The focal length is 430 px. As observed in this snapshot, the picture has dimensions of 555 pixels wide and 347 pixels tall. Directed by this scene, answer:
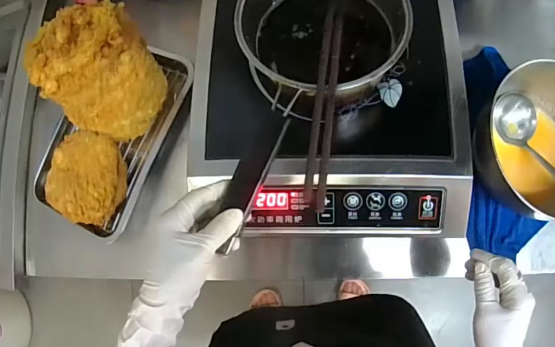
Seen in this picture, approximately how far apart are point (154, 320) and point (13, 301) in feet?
5.025

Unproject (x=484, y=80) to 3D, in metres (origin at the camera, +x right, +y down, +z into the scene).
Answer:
(0.313, -0.152, 0.585)

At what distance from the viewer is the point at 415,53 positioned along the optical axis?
0.605 metres

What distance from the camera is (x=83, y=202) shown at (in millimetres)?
587

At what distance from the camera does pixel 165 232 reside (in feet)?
1.194

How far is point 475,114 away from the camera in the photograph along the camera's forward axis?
1.860 ft

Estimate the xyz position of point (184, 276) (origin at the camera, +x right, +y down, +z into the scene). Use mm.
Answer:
(-81, 87, 354)

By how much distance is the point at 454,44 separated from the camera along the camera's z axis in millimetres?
510

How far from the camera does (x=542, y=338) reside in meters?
1.233

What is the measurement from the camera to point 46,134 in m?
0.723

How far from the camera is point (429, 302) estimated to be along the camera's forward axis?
3.936 feet

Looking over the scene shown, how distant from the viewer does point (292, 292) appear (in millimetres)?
1314

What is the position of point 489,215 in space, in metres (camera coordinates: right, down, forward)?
(0.307, 0.054, 0.559)
